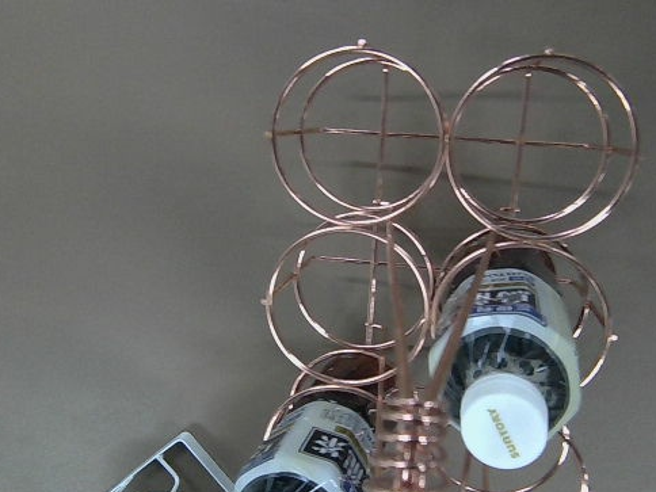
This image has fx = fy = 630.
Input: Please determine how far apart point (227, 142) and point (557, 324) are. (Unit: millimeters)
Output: 277 mm
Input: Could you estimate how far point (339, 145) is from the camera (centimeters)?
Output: 45.4 cm
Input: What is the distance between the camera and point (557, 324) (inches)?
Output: 11.0 in
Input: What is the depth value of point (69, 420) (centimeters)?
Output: 51.6 cm
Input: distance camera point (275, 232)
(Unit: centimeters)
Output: 47.0 cm
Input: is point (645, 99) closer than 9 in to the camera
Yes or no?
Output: no
